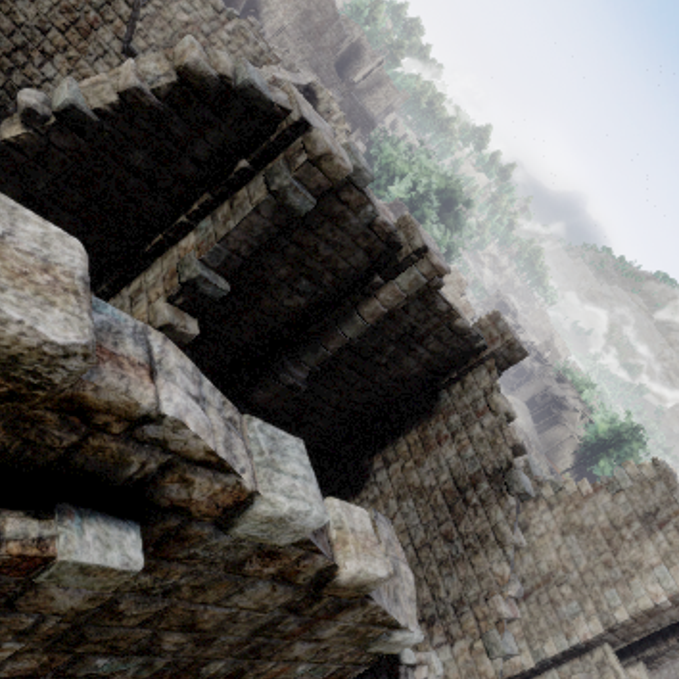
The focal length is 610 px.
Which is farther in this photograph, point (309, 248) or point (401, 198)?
point (401, 198)

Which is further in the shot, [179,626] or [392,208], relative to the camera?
[392,208]

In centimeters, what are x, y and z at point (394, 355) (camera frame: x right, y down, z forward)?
(167, 55, 1782)

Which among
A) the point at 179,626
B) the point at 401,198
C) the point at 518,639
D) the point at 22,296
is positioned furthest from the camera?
the point at 401,198

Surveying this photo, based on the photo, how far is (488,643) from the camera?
14364mm

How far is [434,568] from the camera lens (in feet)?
53.4

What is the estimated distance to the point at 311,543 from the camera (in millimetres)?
4510

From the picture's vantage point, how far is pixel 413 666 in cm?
1087

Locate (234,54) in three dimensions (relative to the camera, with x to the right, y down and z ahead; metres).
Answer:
(-4.13, -11.76, 28.64)

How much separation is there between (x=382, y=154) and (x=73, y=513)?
6939cm

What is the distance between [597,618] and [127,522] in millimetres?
17968

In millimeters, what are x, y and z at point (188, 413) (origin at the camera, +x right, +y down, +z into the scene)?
(-766, 407, 3313)

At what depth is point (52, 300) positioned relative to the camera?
2.69 m

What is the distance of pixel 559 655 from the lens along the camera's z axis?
57.1ft

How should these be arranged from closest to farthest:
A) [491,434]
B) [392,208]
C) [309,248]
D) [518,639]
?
1. [309,248]
2. [491,434]
3. [518,639]
4. [392,208]

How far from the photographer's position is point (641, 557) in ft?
56.4

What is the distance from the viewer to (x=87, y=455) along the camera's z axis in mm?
3171

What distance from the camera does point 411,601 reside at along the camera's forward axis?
7050 millimetres

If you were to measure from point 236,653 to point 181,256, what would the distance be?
8.79 metres

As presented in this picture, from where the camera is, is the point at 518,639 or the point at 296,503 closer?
the point at 296,503

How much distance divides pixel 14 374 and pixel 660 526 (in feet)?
63.6

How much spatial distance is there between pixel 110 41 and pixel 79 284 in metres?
19.4

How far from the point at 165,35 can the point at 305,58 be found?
2034 inches
